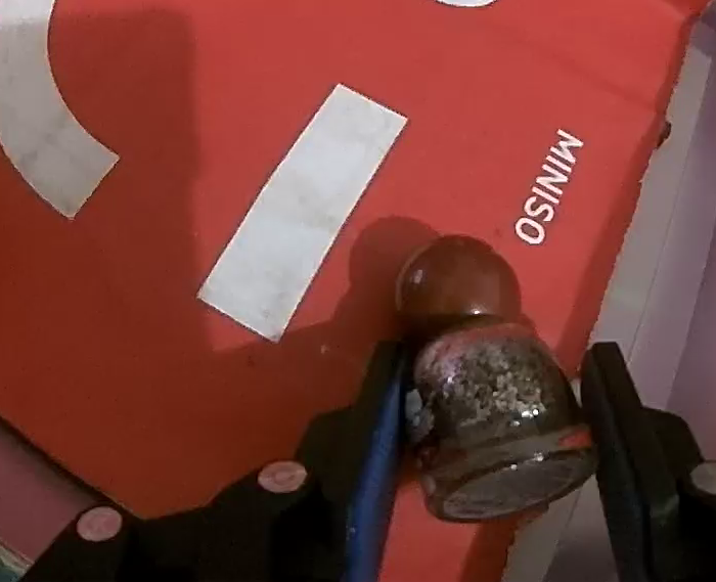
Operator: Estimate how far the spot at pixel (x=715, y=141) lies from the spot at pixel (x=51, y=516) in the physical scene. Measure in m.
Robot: 0.200 m
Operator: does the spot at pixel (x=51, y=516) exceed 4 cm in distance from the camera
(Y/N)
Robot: Y
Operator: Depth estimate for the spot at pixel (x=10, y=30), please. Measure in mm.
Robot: 144 mm
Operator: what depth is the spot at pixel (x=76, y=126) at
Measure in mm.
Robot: 141 mm
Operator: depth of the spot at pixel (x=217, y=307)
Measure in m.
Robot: 0.135 m
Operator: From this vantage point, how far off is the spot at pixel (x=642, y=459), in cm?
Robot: 7.8 cm
